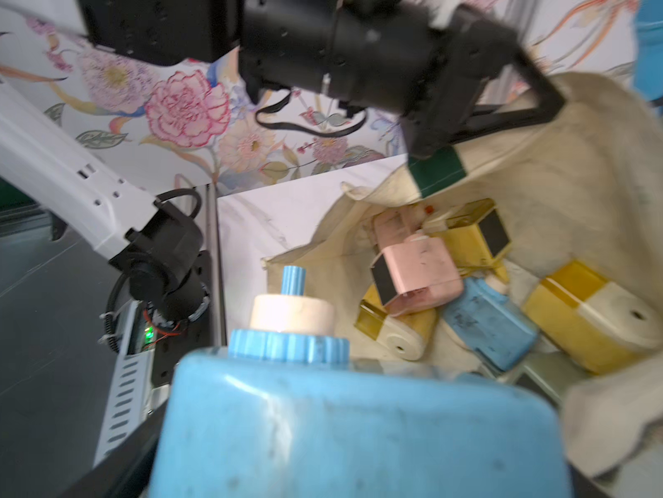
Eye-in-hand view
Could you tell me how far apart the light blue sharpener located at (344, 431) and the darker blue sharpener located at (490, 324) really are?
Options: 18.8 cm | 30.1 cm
30.1 cm
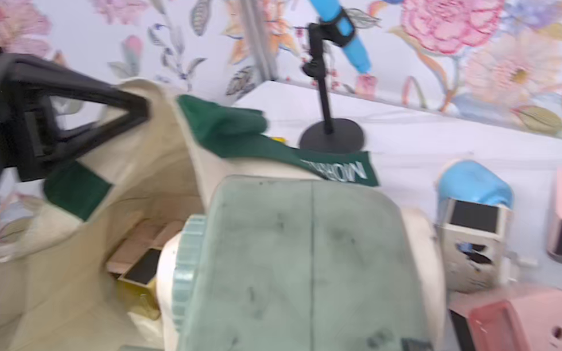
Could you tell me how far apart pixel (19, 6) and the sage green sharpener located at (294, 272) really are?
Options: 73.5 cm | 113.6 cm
73.5 cm
